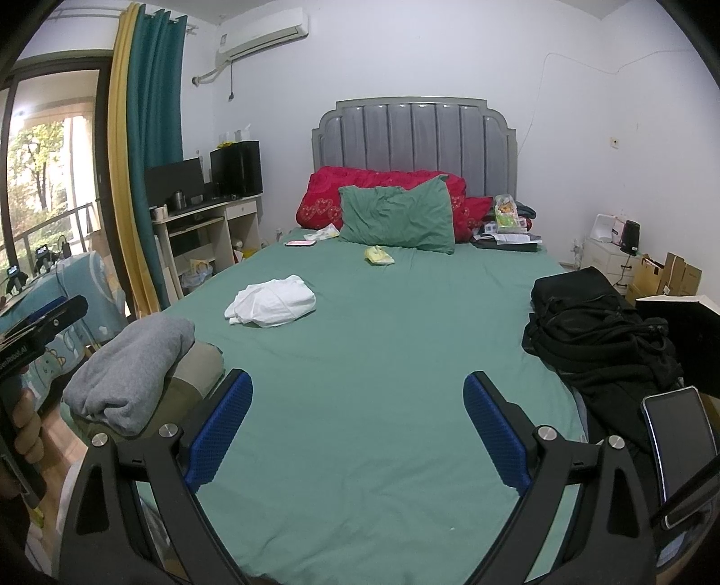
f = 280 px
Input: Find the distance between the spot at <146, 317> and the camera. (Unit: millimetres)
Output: Close to 485 millimetres.
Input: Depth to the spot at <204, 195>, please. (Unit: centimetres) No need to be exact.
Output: Estimated at 183 centimetres.
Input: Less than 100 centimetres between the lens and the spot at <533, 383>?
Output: Yes.
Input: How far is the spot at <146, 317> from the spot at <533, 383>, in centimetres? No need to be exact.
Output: roughly 83 centimetres
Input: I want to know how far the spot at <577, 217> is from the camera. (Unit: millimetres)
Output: It's about 1609 millimetres away.
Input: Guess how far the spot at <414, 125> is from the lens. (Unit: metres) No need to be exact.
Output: I'd estimate 1.60 metres.
